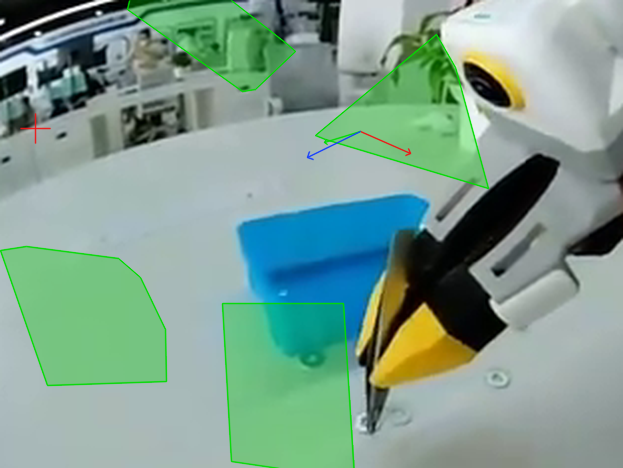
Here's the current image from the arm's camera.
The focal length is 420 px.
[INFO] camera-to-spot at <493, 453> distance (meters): 0.193
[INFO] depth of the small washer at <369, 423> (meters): 0.216
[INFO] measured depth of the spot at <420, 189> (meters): 0.563
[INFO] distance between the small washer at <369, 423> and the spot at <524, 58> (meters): 0.197
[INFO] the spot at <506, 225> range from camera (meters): 0.160
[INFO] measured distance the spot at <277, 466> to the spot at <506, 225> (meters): 0.172
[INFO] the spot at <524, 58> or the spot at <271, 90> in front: spot at <524, 58>
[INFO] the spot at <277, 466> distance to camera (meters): 0.204
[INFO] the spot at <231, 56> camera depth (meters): 2.997
